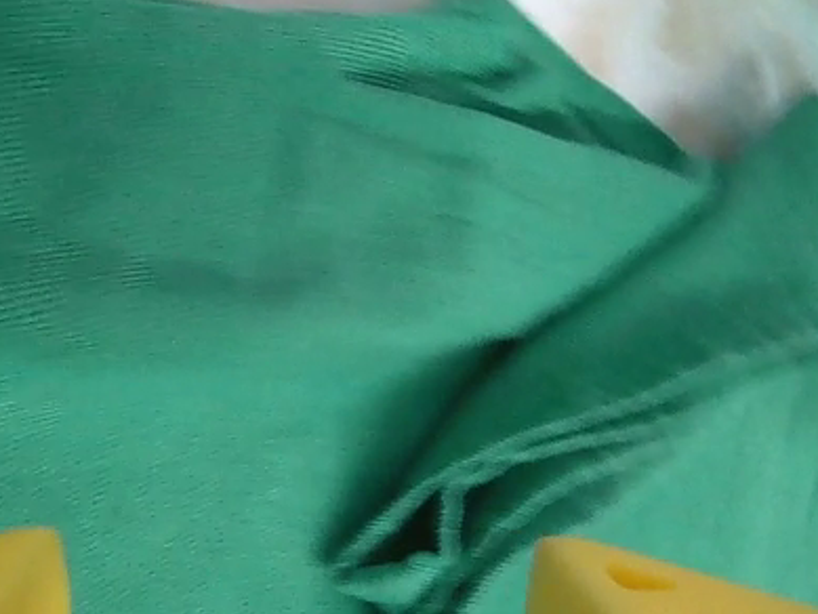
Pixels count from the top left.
Is the gripper pointing at the green cloth at (x=310, y=312) tightly enough, meaning within 3 centimeters? Reply YES or NO.
Answer:
YES.
Compute the depth of the green cloth at (x=310, y=312) in camera coordinates. (Unit: centimetres) Leave out the unit.
Answer:
17.9
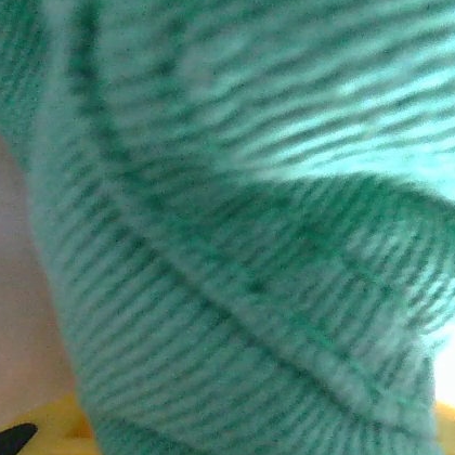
Compute the depth of the green cloth at (x=291, y=165) in camera coordinates. (Unit: centimetres) Leave out the unit.
Answer:
4.8
